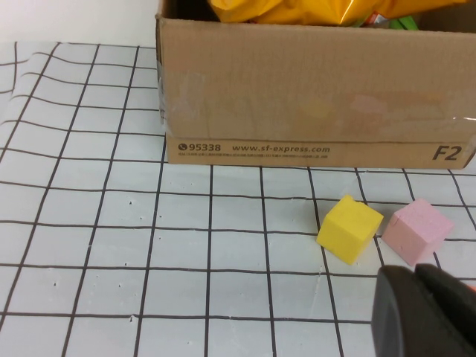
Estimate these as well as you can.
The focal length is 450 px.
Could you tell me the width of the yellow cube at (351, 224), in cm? approx. 3.9 centimeters
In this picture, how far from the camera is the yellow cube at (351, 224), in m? approx. 0.367 meters
